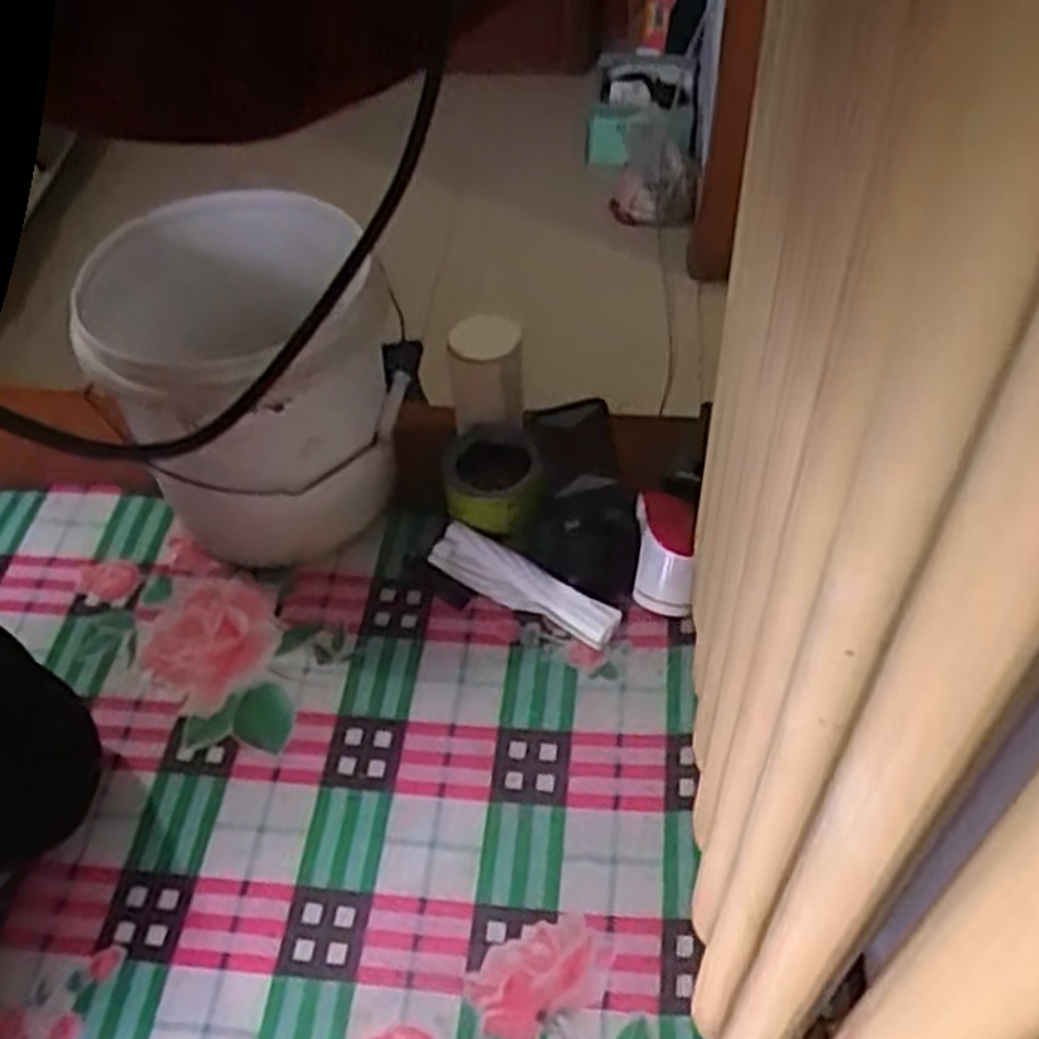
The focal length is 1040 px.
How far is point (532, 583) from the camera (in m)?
0.95
